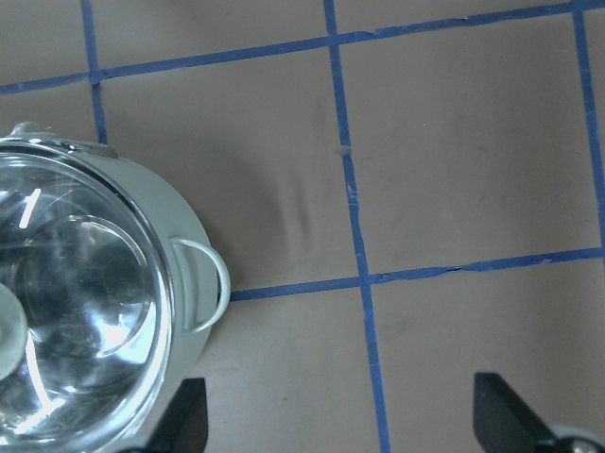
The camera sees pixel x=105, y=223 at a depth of thirty-nine centimetres.
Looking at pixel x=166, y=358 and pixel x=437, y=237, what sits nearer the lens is pixel x=166, y=358.
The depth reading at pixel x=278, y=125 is forty-three centimetres.
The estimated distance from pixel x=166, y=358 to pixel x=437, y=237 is twenty-seven centimetres.
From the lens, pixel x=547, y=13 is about forty-one centimetres away.
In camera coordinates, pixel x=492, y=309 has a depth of forty-two centimetres.
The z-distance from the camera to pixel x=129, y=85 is forty-four centimetres.
